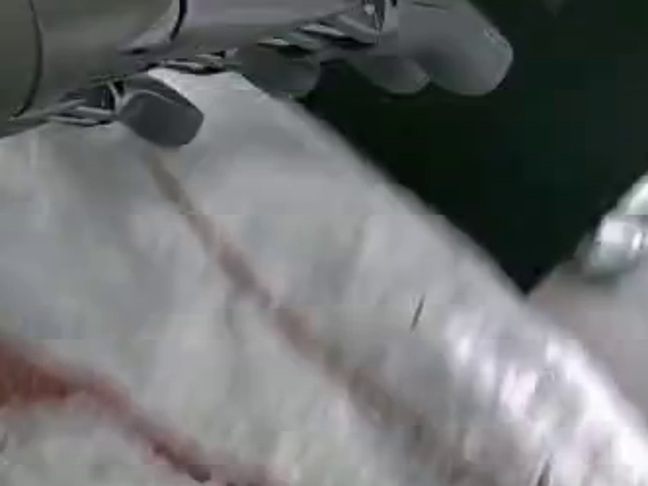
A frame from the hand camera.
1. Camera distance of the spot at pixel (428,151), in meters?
About 0.190 m from the camera.
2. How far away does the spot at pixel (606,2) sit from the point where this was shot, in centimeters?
It's about 16.1 cm away.
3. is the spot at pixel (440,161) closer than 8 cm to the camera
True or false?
False.
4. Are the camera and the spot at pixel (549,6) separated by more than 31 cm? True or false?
False.
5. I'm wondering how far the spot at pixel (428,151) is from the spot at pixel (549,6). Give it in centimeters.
Just about 4.1 cm.
